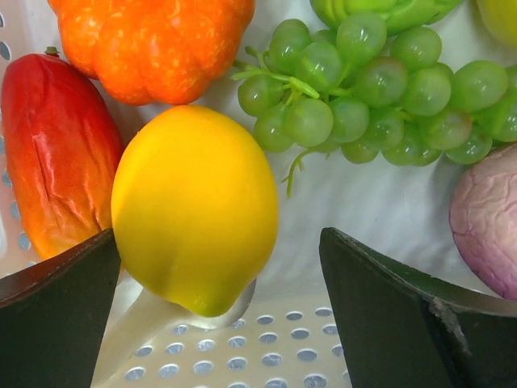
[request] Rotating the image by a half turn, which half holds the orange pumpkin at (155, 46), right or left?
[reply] Right.
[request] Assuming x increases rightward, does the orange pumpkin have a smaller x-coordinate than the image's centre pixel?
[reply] Yes.
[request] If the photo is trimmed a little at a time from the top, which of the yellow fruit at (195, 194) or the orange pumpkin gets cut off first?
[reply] The orange pumpkin.
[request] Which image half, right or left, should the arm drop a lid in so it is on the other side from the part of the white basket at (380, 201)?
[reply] Left.
